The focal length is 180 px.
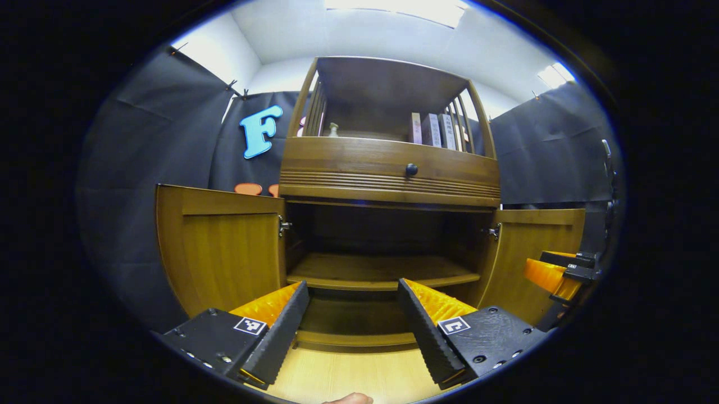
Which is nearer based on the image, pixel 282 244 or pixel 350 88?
pixel 282 244

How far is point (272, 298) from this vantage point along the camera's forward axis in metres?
0.103

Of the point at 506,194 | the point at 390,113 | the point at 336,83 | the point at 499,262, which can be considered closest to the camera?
the point at 499,262

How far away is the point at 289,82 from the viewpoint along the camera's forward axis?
0.972m

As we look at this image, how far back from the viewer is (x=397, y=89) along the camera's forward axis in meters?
0.596

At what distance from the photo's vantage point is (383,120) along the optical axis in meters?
0.765

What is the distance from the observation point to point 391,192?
0.355 m

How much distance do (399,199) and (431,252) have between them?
459 mm

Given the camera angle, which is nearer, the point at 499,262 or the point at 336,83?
the point at 499,262

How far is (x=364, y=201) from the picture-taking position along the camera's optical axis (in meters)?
0.357

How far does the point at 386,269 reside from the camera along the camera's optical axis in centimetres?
49.8

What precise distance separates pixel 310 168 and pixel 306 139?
77 millimetres

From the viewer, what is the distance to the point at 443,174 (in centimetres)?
36.5

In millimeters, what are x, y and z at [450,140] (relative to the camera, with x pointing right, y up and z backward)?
(353, 278, -578)

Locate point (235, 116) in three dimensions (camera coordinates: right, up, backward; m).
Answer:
(-0.723, 0.597, -0.758)

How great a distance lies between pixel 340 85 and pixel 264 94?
62.6cm

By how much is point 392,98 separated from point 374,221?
2.035 feet

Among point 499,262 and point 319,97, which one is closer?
point 499,262

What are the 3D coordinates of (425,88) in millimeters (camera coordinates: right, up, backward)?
(286, 555, -567)

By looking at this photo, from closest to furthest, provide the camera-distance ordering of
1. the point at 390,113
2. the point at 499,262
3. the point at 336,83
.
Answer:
the point at 499,262 → the point at 336,83 → the point at 390,113

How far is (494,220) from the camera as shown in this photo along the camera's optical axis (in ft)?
1.185

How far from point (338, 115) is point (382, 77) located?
0.993 feet

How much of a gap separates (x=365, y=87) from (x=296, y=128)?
0.431 metres
